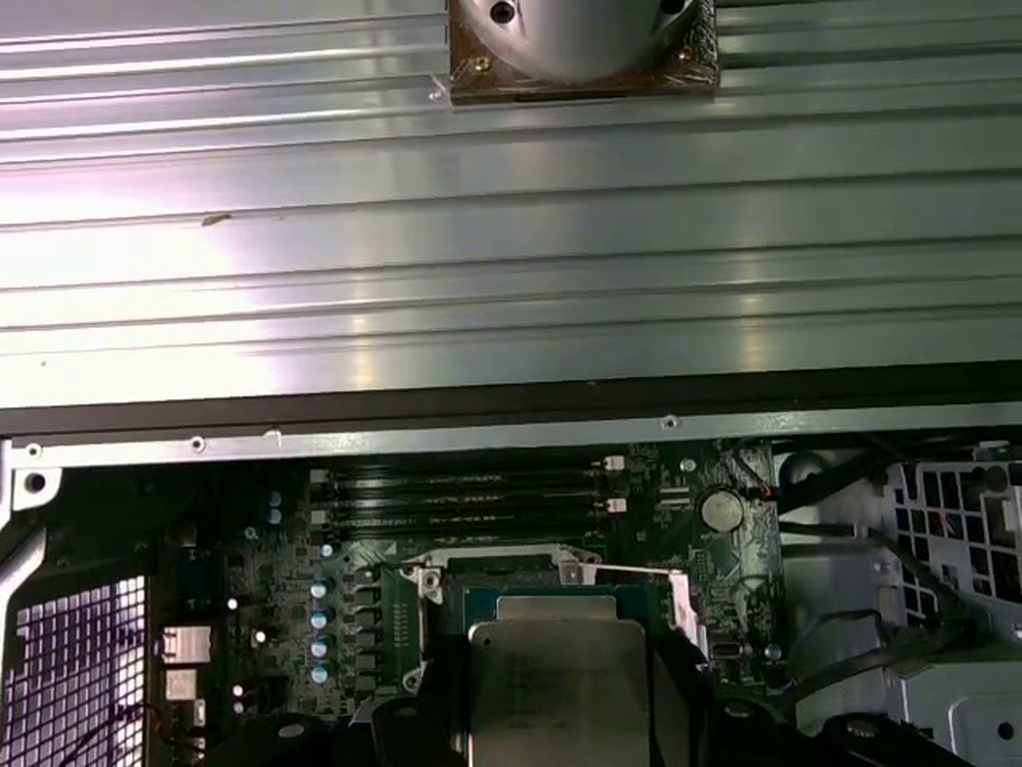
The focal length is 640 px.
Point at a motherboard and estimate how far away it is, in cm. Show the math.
Location: (339, 592)
Edge pixels: (227, 594), (779, 564)
Apparent span = sqrt((779 - 227)^2 + (594 - 564)^2) = 553 px
True span ≈ 28.3 cm
Depth = focal length * true span / apparent span = 640 * 28.3 / 553 = 32.8 cm
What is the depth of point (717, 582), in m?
0.319
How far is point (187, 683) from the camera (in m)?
0.295
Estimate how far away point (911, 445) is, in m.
0.315
